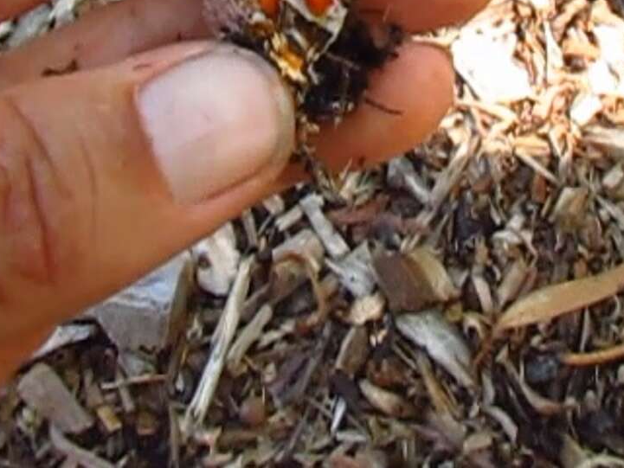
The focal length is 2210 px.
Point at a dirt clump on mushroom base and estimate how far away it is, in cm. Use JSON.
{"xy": [324, 73], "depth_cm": 30.5}
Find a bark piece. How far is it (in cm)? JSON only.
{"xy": [148, 308], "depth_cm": 35.1}
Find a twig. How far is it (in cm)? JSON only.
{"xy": [220, 344], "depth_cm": 34.9}
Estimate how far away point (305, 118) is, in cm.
30.0
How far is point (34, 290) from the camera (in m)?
0.271
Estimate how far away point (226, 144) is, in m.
0.279
